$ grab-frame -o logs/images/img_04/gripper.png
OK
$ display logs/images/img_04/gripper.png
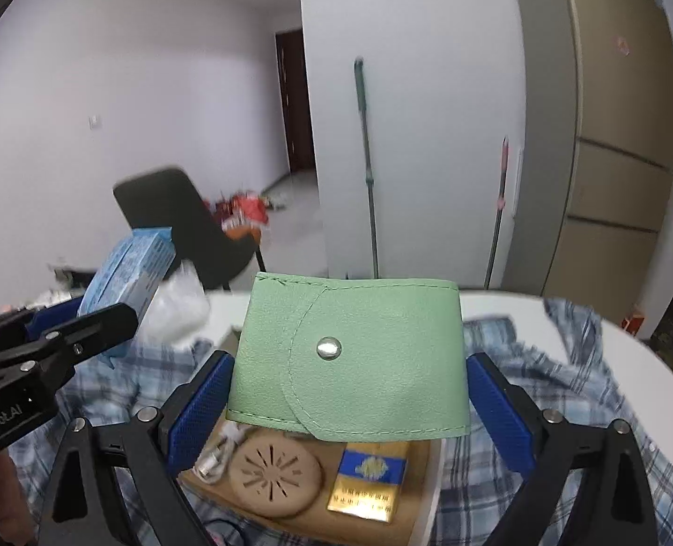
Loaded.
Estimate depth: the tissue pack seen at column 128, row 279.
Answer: 4.8 inches
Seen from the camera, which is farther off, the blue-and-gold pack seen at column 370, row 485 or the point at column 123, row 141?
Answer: The point at column 123, row 141
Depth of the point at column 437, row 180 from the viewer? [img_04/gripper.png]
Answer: 45.8 inches
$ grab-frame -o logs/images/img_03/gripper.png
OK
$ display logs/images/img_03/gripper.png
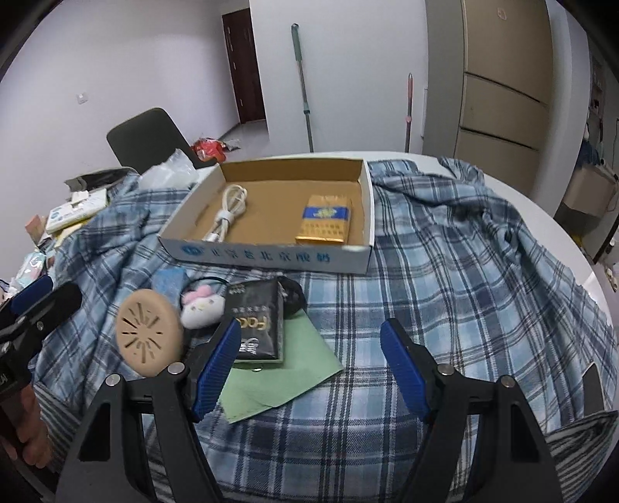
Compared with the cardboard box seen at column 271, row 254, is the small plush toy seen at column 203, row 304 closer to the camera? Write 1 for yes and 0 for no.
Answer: 1
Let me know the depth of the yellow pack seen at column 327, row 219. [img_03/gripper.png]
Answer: 10.2 inches
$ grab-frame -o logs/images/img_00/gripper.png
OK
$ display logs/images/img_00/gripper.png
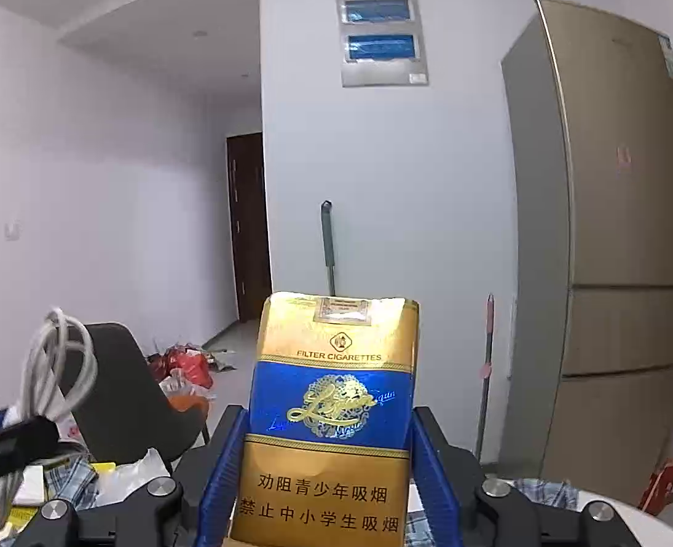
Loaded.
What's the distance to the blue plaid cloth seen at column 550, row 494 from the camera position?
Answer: 16.1 inches
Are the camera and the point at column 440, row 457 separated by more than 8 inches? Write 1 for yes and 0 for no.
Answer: 0
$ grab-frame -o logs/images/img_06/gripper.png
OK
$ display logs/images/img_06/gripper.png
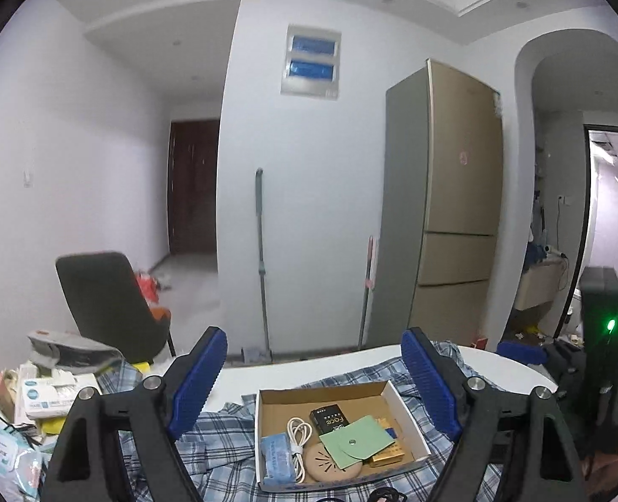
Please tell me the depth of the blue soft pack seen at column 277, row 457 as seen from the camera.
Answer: 10.3 inches
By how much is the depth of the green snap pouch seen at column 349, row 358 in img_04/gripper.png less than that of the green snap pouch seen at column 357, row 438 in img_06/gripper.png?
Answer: 7.8 inches
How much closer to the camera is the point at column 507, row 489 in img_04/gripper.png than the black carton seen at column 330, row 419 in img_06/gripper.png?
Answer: 7.5 inches
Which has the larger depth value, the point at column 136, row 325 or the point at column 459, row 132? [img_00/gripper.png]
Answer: The point at column 136, row 325
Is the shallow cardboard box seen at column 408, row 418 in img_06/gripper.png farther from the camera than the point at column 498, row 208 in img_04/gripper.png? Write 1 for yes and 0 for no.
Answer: 0
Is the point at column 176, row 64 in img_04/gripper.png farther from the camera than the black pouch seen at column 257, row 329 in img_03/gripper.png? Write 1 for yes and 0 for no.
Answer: 1
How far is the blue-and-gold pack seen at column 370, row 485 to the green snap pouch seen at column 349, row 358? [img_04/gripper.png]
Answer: 6.0 inches
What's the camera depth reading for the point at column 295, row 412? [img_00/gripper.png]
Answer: 4.1 inches
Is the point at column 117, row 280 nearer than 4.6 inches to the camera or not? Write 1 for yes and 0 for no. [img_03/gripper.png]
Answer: 0
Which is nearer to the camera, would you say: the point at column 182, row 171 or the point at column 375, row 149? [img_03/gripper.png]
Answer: The point at column 182, row 171
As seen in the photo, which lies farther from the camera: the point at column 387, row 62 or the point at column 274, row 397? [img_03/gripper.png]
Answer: The point at column 387, row 62
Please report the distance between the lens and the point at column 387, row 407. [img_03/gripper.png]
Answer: 5.6 inches
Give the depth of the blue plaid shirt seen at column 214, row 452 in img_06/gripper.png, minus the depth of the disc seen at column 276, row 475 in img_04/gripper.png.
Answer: 2.7 inches
